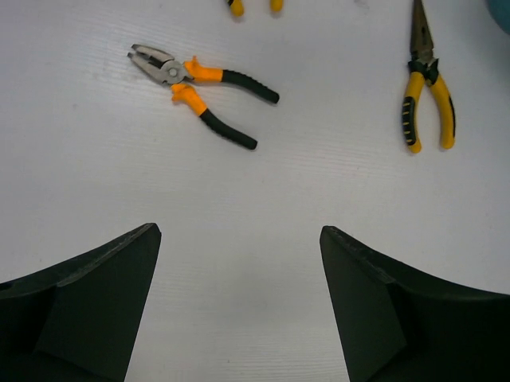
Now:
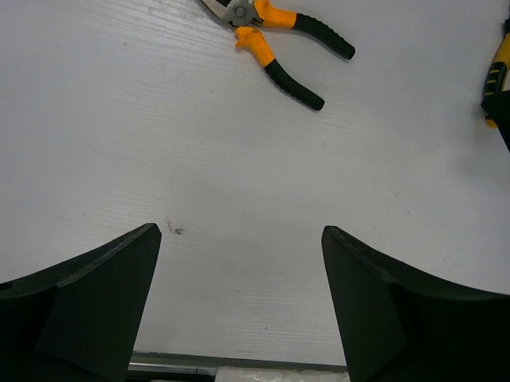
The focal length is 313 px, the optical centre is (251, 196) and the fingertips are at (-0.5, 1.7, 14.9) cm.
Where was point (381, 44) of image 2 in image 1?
[302, 88]
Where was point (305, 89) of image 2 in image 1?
[238, 132]
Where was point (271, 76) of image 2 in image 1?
[206, 123]
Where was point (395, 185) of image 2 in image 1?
[336, 209]
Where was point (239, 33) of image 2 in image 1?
[173, 89]
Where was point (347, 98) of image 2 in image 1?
[278, 136]
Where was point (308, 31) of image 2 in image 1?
[235, 83]
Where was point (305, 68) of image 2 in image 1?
[237, 114]
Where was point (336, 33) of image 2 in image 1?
[260, 82]
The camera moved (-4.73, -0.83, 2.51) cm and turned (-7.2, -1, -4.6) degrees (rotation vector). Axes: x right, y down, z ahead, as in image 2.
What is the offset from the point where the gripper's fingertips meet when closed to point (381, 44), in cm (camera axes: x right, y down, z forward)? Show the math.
Match in image 1: (302, 88)
Lens distortion: small
With the camera's turn undone = (302, 88) rotated by (7.2, 1, 4.6) degrees = (321, 46)
Disparity in x = 321 − 381 = -60 px
Pixels from centre = 321 − 251 = 70 px
Depth = (focal length × move right − pixels from centre × move ahead) ÷ disparity = (313 × (-4.73) − 70 × 2.51) ÷ (-60) = (-1480.49 − 175.7) ÷ (-60) = -1656.19 ÷ (-60) = 27.6 cm
Right of the camera ≈ 11.6 cm
Down from the camera ≈ -13.7 cm
From the fingertips = (right, down, depth) − fingertips = (11.6, -13.7, 27.6) − (-0.5, 1.7, 14.9) = (12.1, -15.4, 12.7) cm
Between the fingers? no
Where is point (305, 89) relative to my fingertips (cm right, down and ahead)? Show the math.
Match in image 1: (238, 132)
Lens distortion: small
With the camera's turn undone = (238, 132) rotated by (7.2, 1, 4.6) degrees = (250, 89)
Disparity in x = 250 − 305 = -55 px
Pixels from centre = 250 − 251 = -1 px
Depth = (focal length × move right − pixels from centre × move ahead) ÷ disparity = (313 × (-4.73) − (-1) × 2.51) ÷ (-55) = (-1480.49 − (-2.51)) ÷ (-55) = -1477.98 ÷ (-55) = 26.9 cm
Right of the camera = (x − centre x) × depth ÷ focal length = (305 − 251) × 26.9 ÷ 313 = 4.6 cm
Down from the camera = (y − centre y) × depth ÷ focal length = (89 − 196) × 26.9 ÷ 313 = -9.2 cm
From the fingertips = (right, down, depth) − fingertips = (4.6, -9.2, 26.9) − (-0.5, 1.7, 14.9) = (5.1, -10.9, 12.0) cm
Between the fingers? no
